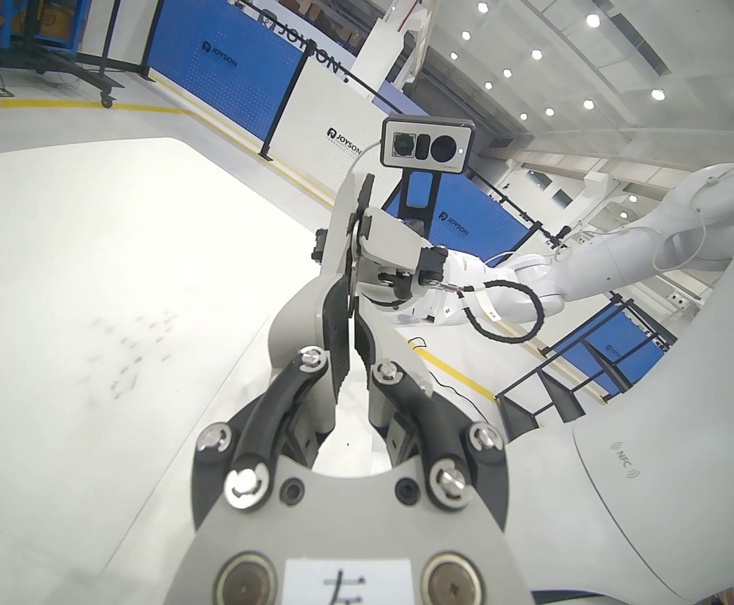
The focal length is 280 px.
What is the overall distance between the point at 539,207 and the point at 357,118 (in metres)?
4.659

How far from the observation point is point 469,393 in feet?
6.747

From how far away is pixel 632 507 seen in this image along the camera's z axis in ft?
0.761

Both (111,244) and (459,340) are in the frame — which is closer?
(111,244)

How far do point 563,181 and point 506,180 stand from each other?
3.754 feet

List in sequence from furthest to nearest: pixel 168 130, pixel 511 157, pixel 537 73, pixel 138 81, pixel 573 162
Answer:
pixel 511 157 → pixel 573 162 → pixel 537 73 → pixel 138 81 → pixel 168 130

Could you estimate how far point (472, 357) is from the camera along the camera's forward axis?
100.86 inches

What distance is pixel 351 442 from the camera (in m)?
0.337

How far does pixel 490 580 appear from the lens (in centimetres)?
4.7

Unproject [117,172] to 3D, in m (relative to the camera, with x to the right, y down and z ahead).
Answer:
(-0.368, -0.199, 0.397)

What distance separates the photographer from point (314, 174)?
309.8 cm

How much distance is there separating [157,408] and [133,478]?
56 mm

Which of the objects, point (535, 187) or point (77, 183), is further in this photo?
point (535, 187)

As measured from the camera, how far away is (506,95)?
5.374m

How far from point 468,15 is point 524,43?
1.051 meters

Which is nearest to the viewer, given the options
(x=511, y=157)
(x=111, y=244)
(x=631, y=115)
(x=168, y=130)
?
(x=111, y=244)

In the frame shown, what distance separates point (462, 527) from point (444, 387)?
2.080 meters

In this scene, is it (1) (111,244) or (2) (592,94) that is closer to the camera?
(1) (111,244)

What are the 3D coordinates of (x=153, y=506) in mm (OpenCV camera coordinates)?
(-147, 149, 186)

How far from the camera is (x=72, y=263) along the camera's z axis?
264mm

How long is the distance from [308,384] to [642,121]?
6.368m

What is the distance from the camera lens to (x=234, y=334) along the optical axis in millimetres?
332

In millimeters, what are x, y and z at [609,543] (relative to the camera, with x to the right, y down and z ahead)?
(247, 236, 234)
